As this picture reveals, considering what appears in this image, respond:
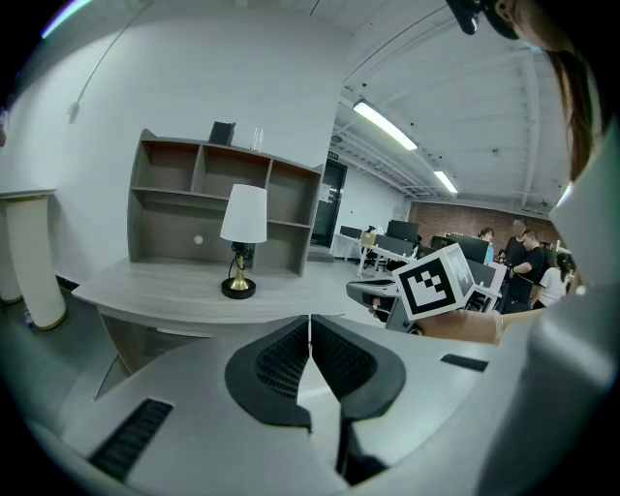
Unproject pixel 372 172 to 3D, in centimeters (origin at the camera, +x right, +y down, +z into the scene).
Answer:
(179.7, -209.1, 368.6)

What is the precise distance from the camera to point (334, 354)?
0.08 meters

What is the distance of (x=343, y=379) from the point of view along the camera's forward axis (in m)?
0.07

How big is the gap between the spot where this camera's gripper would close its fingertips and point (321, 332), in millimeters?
18

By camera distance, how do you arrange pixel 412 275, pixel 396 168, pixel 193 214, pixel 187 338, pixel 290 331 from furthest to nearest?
1. pixel 396 168
2. pixel 193 214
3. pixel 187 338
4. pixel 412 275
5. pixel 290 331

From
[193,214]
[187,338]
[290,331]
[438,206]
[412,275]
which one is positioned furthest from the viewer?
[438,206]

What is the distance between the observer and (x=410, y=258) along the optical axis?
6.776 feet

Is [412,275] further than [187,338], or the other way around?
[187,338]

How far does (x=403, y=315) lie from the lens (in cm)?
17.3

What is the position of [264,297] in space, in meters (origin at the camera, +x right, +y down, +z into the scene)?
(-0.162, 0.189, 0.512)

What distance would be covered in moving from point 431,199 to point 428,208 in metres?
0.38

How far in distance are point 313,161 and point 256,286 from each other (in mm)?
728

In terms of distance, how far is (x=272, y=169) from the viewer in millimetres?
686

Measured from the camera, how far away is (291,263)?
862mm

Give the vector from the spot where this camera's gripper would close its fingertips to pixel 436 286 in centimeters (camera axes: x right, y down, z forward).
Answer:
(13.2, -1.0, 1.8)

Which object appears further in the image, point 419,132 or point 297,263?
point 419,132

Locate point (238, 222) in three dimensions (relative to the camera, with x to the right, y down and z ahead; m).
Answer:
(-0.204, -0.071, 0.399)

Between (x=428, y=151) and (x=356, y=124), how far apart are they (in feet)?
5.30

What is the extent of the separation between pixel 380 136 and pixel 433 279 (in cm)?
322.8

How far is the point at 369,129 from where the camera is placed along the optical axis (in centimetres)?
210.4

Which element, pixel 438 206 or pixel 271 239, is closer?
pixel 271 239

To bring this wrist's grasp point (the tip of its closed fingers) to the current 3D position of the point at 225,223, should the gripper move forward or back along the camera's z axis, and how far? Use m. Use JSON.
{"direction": "forward", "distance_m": 0.299}

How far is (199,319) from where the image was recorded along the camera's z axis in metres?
0.32

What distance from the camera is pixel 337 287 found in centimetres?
234.0

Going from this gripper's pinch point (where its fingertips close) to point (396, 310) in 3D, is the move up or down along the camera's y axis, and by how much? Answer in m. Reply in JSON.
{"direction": "down", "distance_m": 0.037}

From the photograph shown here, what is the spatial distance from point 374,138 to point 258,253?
10.142 ft

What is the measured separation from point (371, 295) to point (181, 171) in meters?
0.87
